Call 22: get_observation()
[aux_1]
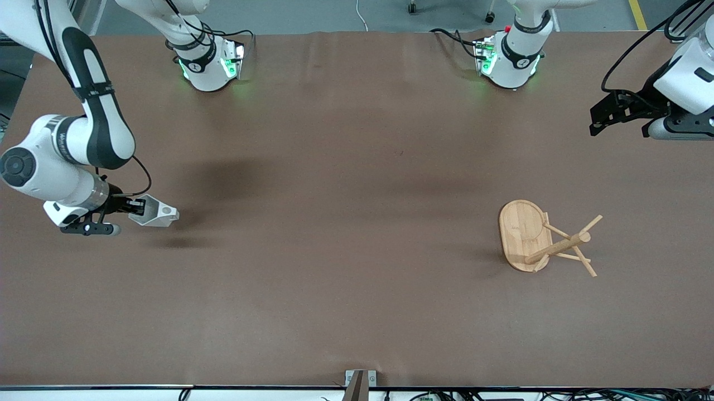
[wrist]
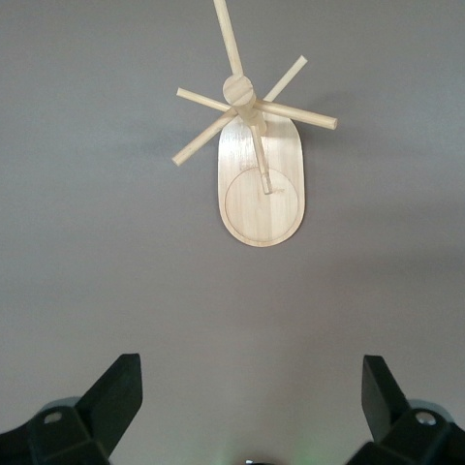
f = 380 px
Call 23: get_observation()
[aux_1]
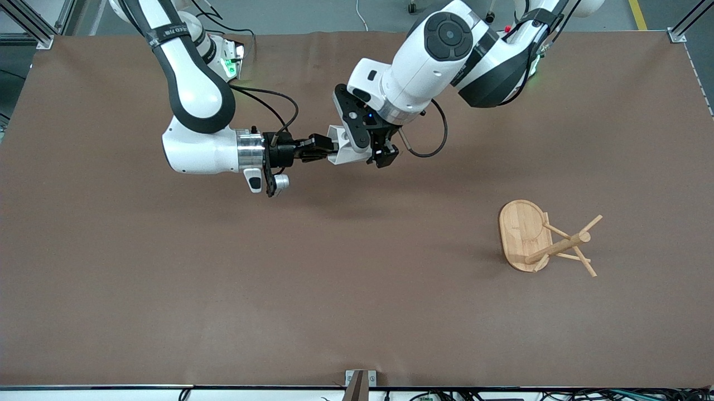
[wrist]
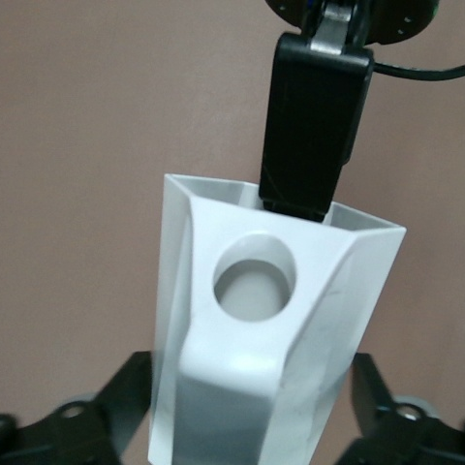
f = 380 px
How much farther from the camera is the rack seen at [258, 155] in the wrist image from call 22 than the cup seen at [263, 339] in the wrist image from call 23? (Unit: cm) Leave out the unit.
33.8

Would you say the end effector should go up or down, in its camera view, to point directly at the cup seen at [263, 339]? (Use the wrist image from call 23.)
up

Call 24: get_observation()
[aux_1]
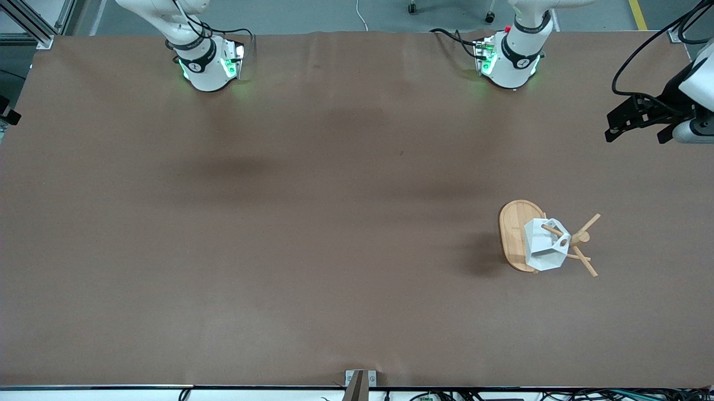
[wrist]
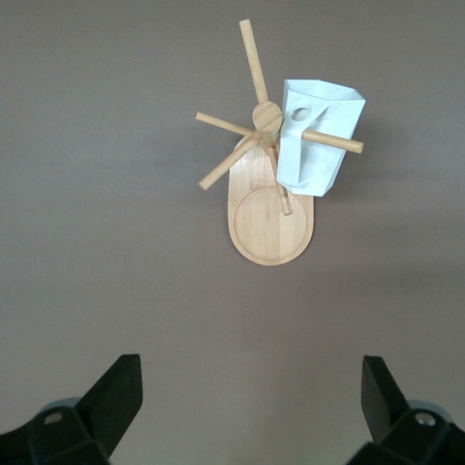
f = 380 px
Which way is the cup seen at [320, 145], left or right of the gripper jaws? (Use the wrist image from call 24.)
right

